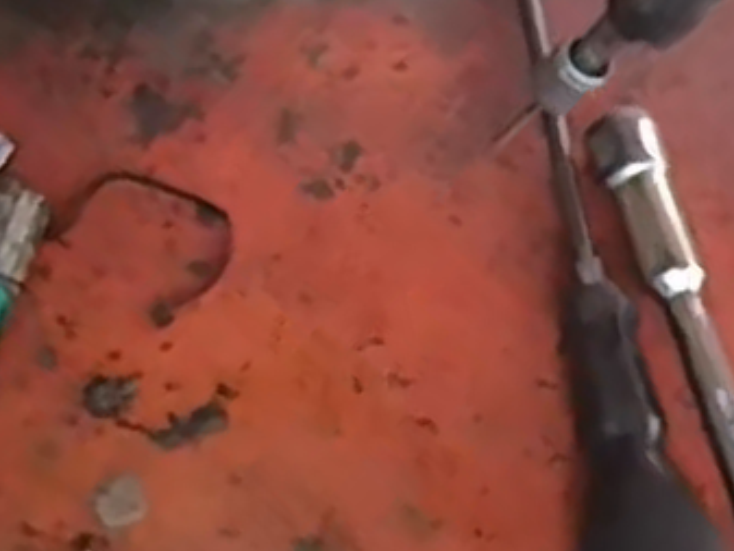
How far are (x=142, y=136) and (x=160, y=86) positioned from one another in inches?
0.82

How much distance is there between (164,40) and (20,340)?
118 mm

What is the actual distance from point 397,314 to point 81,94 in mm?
128

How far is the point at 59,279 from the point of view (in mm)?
447

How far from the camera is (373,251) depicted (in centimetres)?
45.6

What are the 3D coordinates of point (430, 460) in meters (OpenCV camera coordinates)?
(0.018, 0.052, 0.422)

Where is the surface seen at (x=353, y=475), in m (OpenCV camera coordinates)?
(-0.004, 0.056, 0.419)

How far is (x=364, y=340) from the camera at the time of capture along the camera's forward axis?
44.0 centimetres

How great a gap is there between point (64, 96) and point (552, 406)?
18.5 cm

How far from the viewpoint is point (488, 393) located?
0.433 meters

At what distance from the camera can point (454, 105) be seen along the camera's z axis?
0.480 metres

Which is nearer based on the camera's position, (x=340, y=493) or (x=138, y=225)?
(x=340, y=493)

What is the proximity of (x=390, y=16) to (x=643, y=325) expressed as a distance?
140 millimetres

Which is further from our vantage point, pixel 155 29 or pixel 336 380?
pixel 155 29

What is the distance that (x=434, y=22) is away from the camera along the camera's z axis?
498 millimetres

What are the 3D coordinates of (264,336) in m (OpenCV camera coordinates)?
(-0.030, 0.018, 0.442)

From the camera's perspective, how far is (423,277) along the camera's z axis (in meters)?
0.450

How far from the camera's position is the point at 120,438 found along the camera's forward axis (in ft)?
1.388

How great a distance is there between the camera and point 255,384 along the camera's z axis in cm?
43.4

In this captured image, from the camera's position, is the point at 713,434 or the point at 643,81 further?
the point at 643,81
